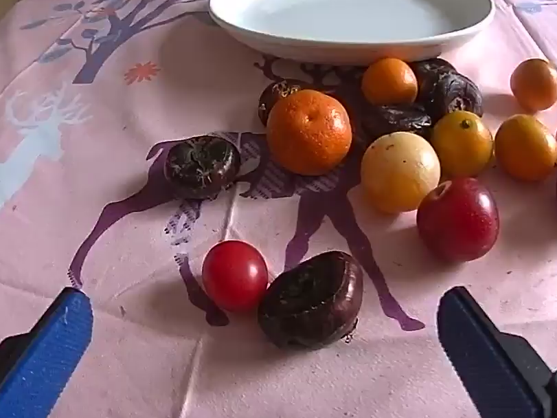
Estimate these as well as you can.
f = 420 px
Question: If we cropped this photo down to only its right half, would the pale yellow fruit at 399,172 still be in it?
Answer: yes

Question: Suppose someone mistakenly exchanged the positions of the small red tomato at 235,276 and the pale yellow fruit at 399,172. Would the pale yellow fruit at 399,172 end up on the left or right of the small red tomato at 235,276 from this camera's view?
Answer: left

Question: Would a line sliding down from the top of the photo reach the small red tomato at 235,276 before the pale yellow fruit at 399,172?
Answer: no

